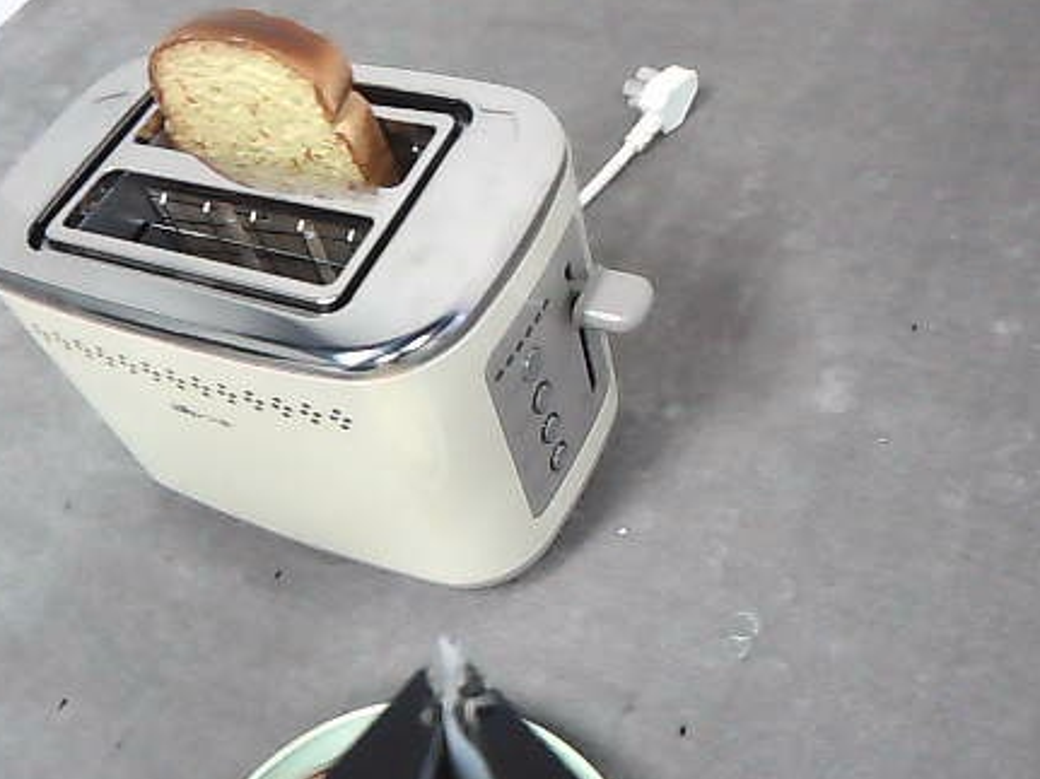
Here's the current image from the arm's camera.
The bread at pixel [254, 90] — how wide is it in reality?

7 centimeters

